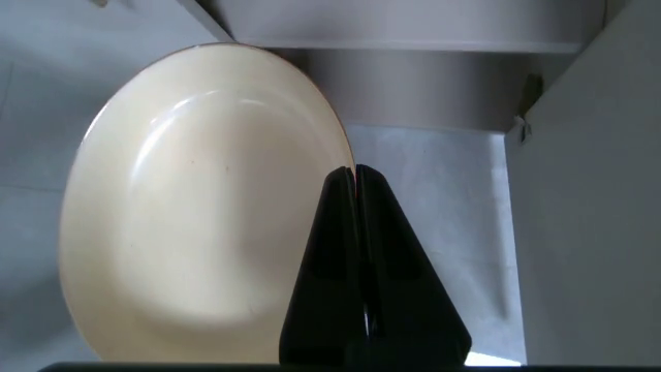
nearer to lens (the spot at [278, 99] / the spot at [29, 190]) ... spot at [278, 99]
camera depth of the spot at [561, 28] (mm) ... 329
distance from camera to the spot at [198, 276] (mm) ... 167
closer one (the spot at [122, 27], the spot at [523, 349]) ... spot at [122, 27]
